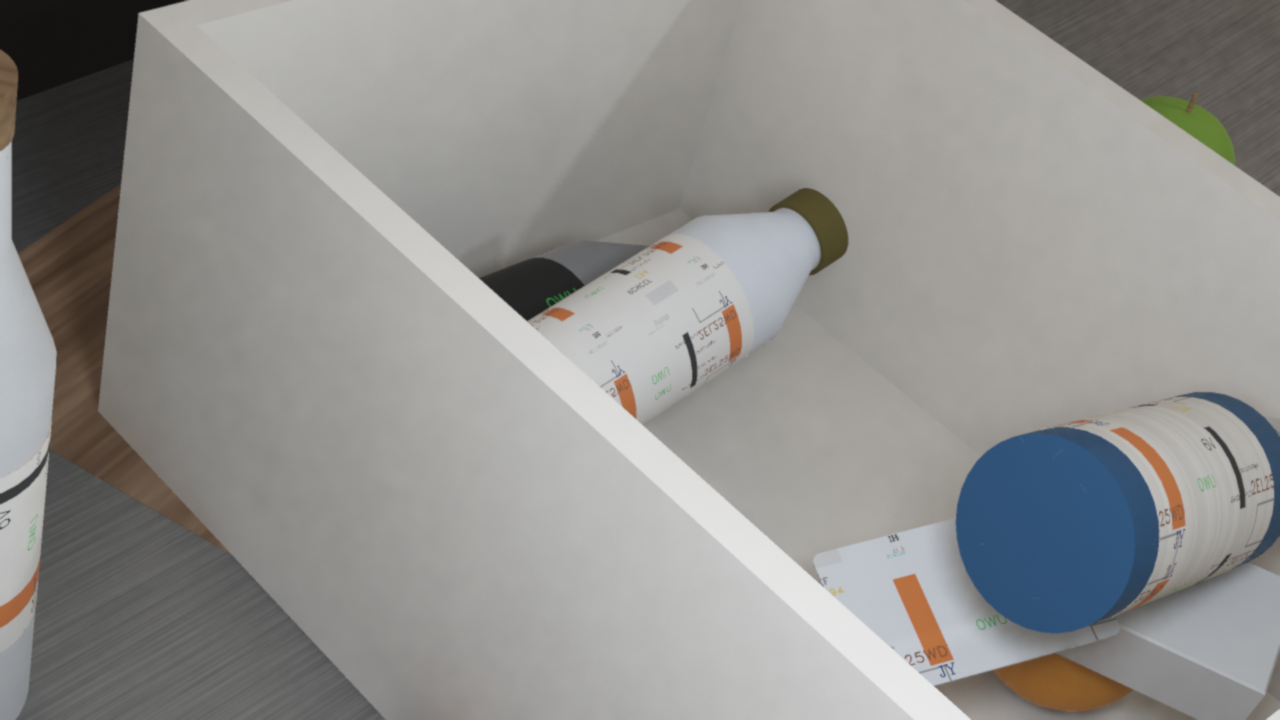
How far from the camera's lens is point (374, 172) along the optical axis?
0.808m

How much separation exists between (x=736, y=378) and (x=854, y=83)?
0.415ft

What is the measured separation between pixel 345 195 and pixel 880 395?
1.065 feet

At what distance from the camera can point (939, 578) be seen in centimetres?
71.0

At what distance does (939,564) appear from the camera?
713mm

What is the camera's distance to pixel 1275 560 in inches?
31.74

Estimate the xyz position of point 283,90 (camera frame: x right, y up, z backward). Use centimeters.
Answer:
(-12.0, 9.0, -74.6)

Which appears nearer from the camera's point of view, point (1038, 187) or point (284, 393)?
point (284, 393)

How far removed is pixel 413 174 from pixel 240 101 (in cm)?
15.7

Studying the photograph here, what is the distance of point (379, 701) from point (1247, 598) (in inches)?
11.17

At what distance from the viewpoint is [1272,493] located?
68.3cm

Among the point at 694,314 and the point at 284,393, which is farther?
the point at 694,314

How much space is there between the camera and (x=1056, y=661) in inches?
29.76

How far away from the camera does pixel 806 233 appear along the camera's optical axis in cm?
81.4

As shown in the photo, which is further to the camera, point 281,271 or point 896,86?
point 896,86

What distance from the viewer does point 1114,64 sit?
3.850 ft

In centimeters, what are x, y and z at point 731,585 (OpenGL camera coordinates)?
(2.4, -5.8, -57.7)
